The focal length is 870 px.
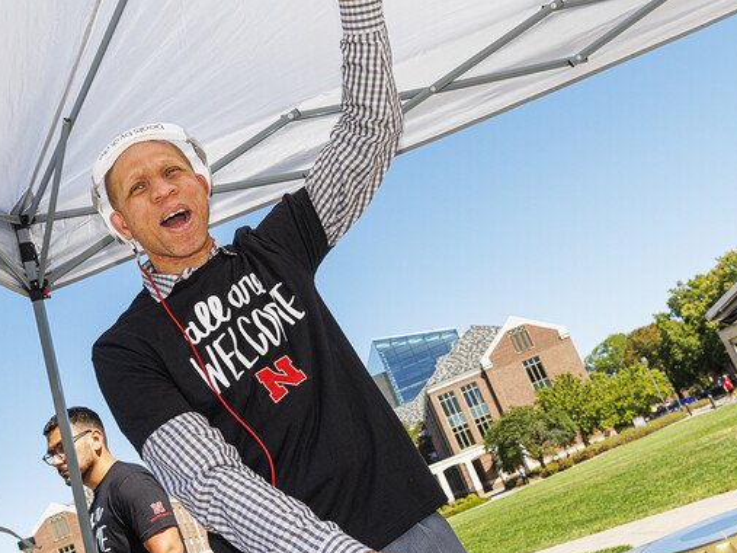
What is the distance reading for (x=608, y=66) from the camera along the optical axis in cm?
396

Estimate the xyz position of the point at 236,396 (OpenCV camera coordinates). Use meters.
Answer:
(-0.28, 0.25, 1.77)

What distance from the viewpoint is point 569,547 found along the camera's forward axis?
11720 millimetres

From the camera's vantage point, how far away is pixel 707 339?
4837cm

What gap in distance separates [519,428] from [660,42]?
37994 mm

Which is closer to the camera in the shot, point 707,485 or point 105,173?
point 105,173

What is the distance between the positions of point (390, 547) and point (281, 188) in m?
2.43

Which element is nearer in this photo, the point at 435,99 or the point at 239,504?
the point at 239,504

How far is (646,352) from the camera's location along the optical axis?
54501mm

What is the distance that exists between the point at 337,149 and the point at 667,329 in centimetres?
5179

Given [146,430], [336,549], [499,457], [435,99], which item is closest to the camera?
[336,549]

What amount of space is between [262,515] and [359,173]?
940 millimetres

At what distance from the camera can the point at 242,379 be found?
177 centimetres

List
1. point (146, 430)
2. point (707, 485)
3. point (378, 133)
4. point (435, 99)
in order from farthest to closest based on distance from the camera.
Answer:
point (707, 485) → point (435, 99) → point (378, 133) → point (146, 430)

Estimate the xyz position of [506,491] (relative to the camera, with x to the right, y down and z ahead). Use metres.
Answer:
(6.14, 9.67, 39.85)

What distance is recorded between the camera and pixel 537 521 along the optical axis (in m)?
17.2

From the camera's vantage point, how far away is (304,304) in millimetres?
1912

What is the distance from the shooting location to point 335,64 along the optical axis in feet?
11.1

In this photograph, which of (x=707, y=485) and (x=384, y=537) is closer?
(x=384, y=537)

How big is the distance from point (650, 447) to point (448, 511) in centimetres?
973

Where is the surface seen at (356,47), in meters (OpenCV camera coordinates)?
(-0.03, -0.53, 1.98)

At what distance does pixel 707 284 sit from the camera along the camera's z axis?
4929 cm

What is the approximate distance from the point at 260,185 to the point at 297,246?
5.95ft
